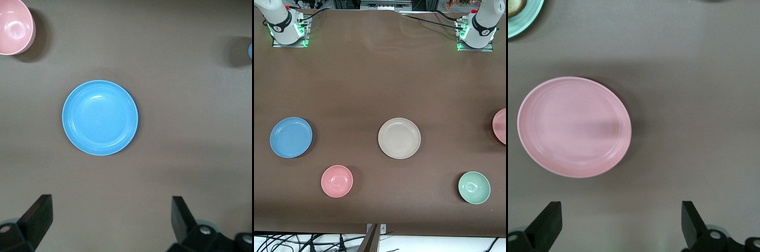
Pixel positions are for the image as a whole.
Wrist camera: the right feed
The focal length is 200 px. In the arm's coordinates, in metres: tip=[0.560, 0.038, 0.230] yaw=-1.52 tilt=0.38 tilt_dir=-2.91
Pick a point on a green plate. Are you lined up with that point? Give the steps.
Green plate: pixel (518, 29)
Going straight down, the gripper lands at: (619, 109)
Error right in the image ≈ -0.142 m
Error up in the image ≈ 0.131 m
Image right, in the arm's axes = (cos(yaw), sin(yaw)) = (cos(-1.52), sin(-1.52)) = (0.051, -0.999)
Image up, in the arm's axes = (-sin(yaw), cos(yaw)) = (0.999, 0.051)
Move = error right · image right + error up · image up = -0.142 · (0.051, -0.999) + 0.131 · (0.999, 0.051) = (0.124, 0.149) m
Goal = tip + move = (0.560, 0.038) + (0.124, 0.149) = (0.684, 0.187) m
Length of the move = √(0.124² + 0.149²) = 0.194 m
Lined up (within 0.02 m)? 0.194 ≥ 0.02, so no
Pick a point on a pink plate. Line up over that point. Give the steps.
Pink plate: pixel (574, 126)
Going straight down, the gripper lands at: (619, 109)
Error right in the image ≈ -0.086 m
Error up in the image ≈ -0.035 m
Image right, in the arm's axes = (cos(yaw), sin(yaw)) = (cos(-1.52), sin(-1.52)) = (0.051, -0.999)
Image up, in the arm's axes = (-sin(yaw), cos(yaw)) = (0.999, 0.051)
Move = error right · image right + error up · image up = -0.086 · (0.051, -0.999) + (-0.035) · (0.999, 0.051) = (-0.039, 0.084) m
Goal = tip + move = (0.560, 0.038) + (-0.039, 0.084) = (0.521, 0.122) m
Length of the move = √((-0.039)² + 0.084²) = 0.093 m
Lined up before moving (within 0.02 m)? 0.093 ≥ 0.02, so no
